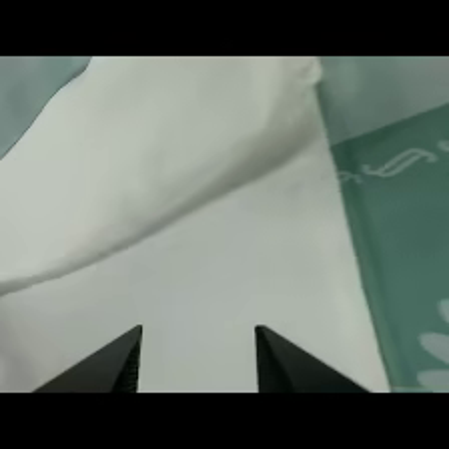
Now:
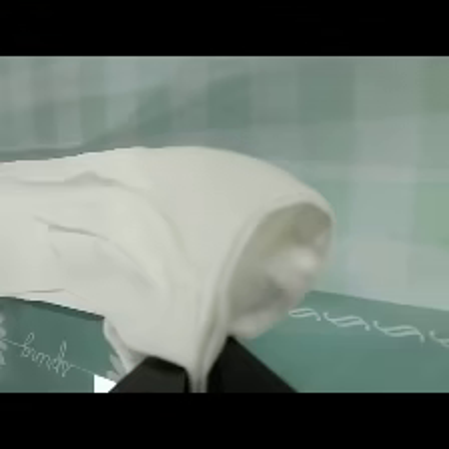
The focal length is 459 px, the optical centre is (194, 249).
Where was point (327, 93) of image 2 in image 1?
out of view
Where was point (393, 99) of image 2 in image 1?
out of view
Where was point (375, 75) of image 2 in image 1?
out of view
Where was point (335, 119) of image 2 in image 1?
out of view
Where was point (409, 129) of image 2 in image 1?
out of view
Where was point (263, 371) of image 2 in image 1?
on the gripper
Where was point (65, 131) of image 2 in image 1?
out of view
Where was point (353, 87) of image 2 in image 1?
out of view
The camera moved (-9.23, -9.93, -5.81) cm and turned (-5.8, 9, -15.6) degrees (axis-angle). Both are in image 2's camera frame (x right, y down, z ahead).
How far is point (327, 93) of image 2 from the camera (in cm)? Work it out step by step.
Match in image 1: out of view, so can't triangulate
Depth ≈ 31.0 cm
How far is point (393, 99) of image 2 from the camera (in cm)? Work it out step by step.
Match in image 1: out of view, so can't triangulate
Depth ≈ 28.7 cm
